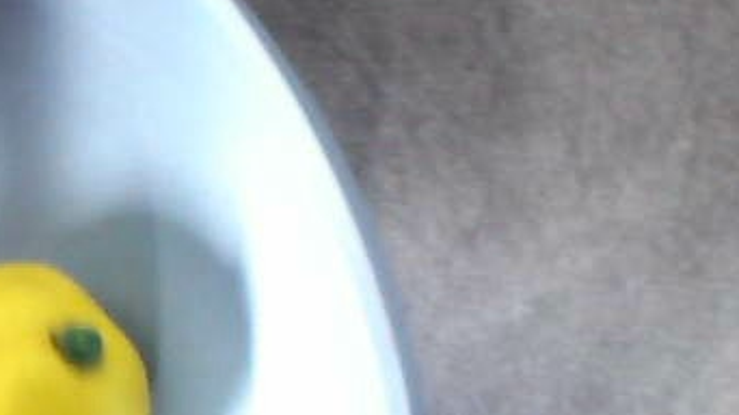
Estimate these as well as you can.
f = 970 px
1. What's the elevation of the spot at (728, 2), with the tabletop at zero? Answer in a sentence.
Relative to the tabletop, the height of the spot at (728, 2) is 0.0 in.
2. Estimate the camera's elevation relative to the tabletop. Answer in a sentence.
The camera is 8.3 in above the tabletop.
